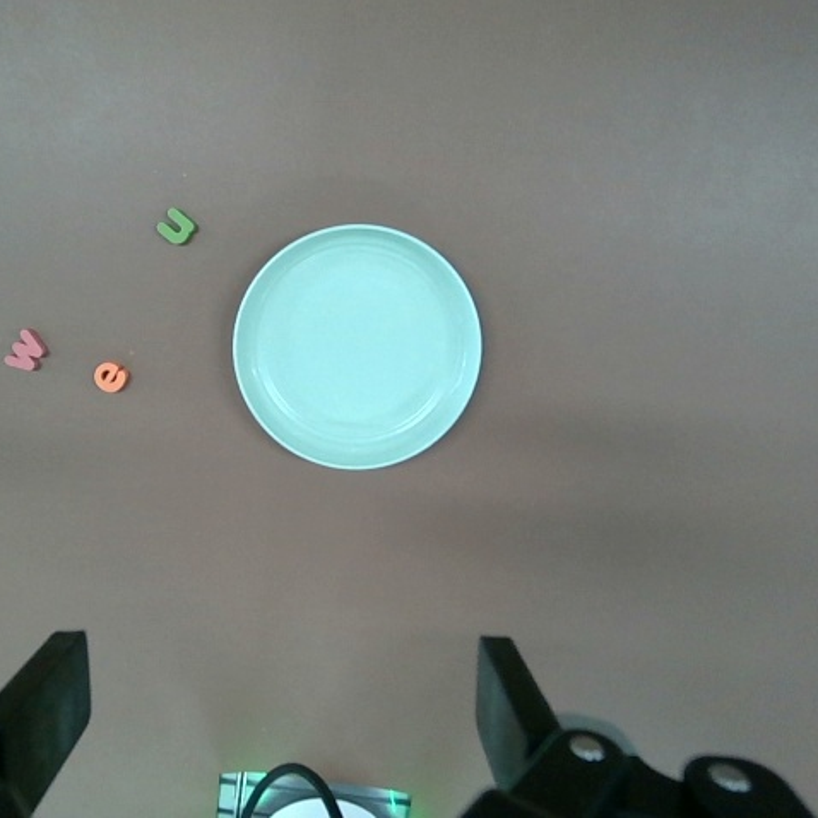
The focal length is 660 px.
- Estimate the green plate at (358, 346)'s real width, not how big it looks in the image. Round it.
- Around 20 cm.
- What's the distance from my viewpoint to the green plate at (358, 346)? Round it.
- Around 55 cm.
